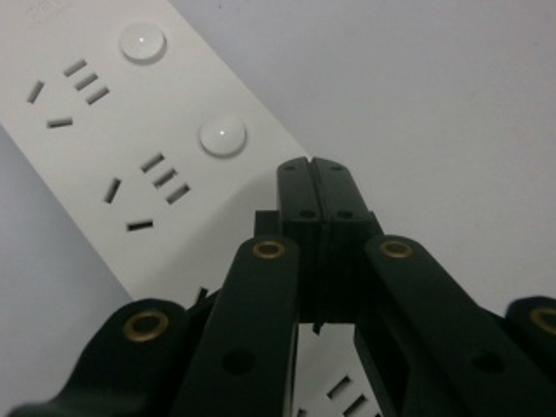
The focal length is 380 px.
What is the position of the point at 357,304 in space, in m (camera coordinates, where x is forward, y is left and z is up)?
(0.084, -0.018, -0.022)

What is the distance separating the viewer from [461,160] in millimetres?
155

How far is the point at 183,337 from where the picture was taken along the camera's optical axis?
0.199ft

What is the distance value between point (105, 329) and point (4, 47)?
11.5cm

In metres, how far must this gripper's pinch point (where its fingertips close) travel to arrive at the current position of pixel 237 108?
0.044

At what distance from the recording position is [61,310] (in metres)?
0.134

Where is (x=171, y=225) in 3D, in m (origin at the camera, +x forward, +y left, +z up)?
(0.112, 0.032, -0.005)

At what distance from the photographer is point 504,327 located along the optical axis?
0.062 meters

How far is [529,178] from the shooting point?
0.506 feet

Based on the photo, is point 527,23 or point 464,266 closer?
point 464,266

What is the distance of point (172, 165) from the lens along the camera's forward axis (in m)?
0.117

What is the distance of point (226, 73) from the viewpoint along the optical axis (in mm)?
125

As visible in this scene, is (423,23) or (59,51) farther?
(423,23)

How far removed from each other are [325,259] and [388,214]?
2.87 inches

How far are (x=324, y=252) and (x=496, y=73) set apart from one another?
5.48 inches

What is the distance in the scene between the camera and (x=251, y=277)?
0.226ft

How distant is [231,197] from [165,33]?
0.204 feet

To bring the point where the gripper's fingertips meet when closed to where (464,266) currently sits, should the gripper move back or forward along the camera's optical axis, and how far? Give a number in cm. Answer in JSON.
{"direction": "forward", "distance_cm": 3.3}

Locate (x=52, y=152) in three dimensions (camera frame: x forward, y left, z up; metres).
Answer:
(0.116, 0.069, 0.017)

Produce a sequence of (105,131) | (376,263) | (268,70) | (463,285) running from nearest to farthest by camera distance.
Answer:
(376,263) → (105,131) → (463,285) → (268,70)

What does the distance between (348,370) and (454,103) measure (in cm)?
12.2

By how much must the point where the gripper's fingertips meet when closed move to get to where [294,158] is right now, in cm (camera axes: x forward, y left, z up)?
(0.7, 0.6, 1.8)

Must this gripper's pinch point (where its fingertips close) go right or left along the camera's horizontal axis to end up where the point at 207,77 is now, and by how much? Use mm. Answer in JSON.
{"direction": "left", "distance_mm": 35}

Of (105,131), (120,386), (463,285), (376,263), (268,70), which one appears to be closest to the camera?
(120,386)

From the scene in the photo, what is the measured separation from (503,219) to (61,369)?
173mm

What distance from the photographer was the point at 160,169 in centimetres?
11.6

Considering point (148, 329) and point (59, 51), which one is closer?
point (148, 329)
